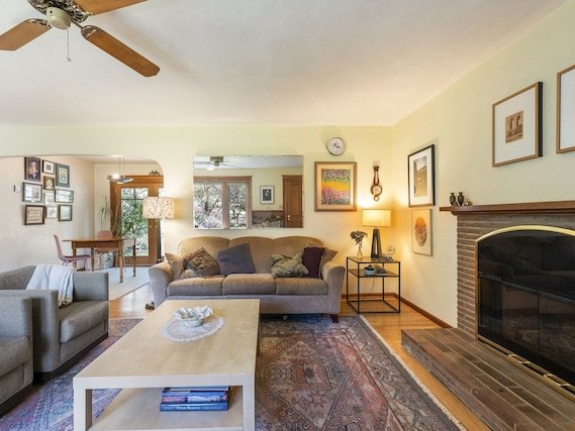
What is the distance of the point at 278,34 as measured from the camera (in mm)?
1963

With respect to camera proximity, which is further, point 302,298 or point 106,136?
point 106,136

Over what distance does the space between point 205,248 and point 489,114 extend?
3354 mm

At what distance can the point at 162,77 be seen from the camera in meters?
2.55

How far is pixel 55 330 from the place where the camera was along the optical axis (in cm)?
193

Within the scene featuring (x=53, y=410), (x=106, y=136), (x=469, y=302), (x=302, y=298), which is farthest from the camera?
(x=106, y=136)

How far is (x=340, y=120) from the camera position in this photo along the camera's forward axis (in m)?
3.83

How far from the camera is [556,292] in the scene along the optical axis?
1.71 meters

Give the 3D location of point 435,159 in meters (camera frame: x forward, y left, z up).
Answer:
(3.12, -1.62, 0.61)

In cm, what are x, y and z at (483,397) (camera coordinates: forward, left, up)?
(164, -113, -105)

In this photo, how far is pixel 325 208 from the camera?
4023mm

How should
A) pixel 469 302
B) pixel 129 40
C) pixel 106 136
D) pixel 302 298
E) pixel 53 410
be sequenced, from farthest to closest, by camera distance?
pixel 106 136 > pixel 302 298 > pixel 469 302 > pixel 129 40 > pixel 53 410

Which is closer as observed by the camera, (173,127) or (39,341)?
(39,341)

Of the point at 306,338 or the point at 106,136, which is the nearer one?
the point at 306,338

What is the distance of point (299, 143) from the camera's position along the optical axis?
13.3 ft

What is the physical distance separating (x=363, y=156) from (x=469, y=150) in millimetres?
1586

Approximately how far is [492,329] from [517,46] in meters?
2.12

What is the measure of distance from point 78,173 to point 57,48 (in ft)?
16.1

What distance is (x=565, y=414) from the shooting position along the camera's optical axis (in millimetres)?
1476

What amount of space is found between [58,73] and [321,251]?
3.22m

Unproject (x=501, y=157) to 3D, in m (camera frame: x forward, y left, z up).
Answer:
(2.25, -1.68, 0.45)

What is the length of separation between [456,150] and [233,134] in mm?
2773

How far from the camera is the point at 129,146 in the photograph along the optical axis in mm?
3905
